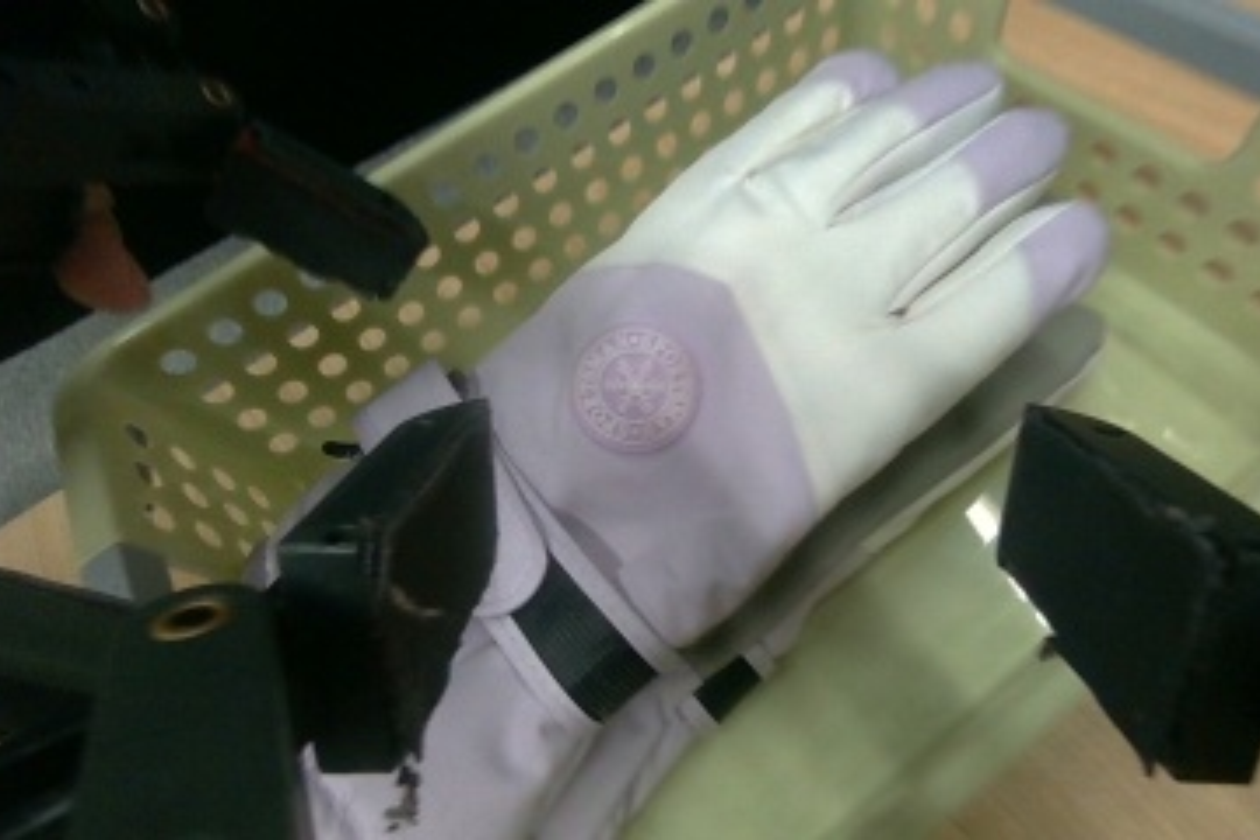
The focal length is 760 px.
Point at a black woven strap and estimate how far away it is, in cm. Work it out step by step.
Location: (600, 670)
Edges: (534, 596), (624, 698)
Size in the image = √((624 − 534)² + (698 − 596)²) = 136 px
True size ≈ 2.8 cm
Depth = focal length × true size ÷ size in the image = 760 × 2.8 ÷ 136 = 15.6 cm
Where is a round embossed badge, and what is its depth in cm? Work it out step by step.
Location: (635, 390)
Edges: (575, 388), (698, 388)
Size in the image = 698 − 575 = 123 px
True size ≈ 2.9 cm
Depth = focal length × true size ÷ size in the image = 760 × 2.9 ÷ 123 = 17.9 cm
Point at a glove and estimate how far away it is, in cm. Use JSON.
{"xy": [827, 281], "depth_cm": 17.8}
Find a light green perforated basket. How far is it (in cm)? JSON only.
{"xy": [1254, 299], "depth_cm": 21.4}
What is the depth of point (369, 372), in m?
0.255
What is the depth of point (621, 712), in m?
0.177
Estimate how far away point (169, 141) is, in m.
0.142
